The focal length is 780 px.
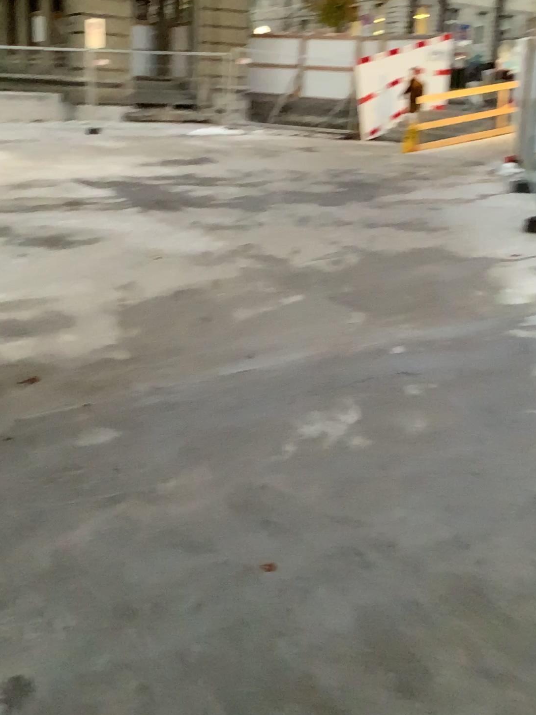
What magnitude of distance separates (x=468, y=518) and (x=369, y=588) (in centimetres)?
57

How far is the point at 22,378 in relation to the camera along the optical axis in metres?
3.96

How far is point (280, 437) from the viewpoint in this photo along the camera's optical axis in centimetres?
340

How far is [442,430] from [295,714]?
5.84 feet

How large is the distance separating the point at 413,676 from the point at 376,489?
0.98 meters

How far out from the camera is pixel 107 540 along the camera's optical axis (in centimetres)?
262

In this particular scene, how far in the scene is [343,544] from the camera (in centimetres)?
264

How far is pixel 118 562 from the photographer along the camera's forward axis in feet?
8.24

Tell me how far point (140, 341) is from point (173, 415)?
106 centimetres

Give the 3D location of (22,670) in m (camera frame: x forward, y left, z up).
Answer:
(2.07, 0.63, -0.80)

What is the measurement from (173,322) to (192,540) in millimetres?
2389

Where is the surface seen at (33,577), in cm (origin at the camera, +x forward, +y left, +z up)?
(243, 72, -67)

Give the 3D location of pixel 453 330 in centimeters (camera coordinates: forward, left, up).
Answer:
(481, -114, 17)

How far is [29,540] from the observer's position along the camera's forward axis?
2614 millimetres

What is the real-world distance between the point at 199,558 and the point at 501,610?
3.02 ft

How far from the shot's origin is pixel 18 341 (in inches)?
176

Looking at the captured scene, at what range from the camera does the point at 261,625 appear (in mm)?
2250

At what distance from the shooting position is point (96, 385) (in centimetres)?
390
